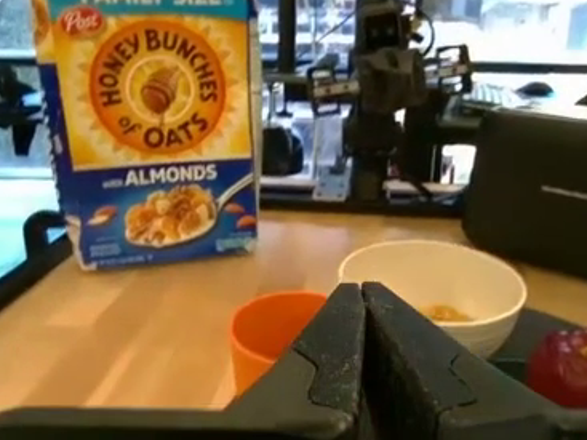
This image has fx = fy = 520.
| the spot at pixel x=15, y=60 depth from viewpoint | 353.0 centimeters |
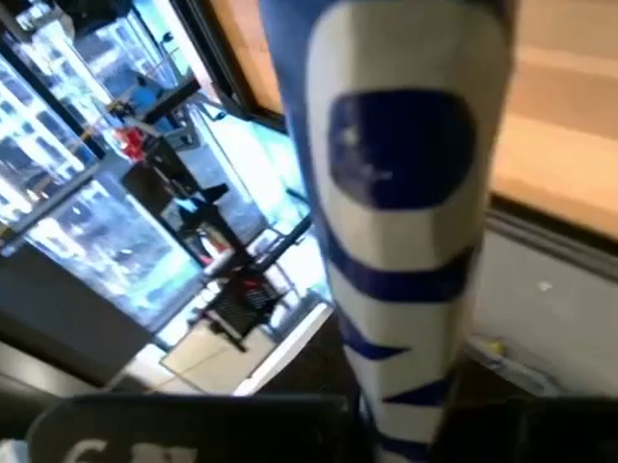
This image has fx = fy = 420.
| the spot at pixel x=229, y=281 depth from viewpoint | 243.5 centimeters |
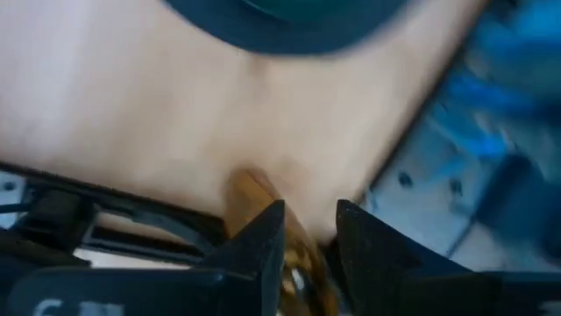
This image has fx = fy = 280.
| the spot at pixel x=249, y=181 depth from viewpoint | 35.3 centimeters |
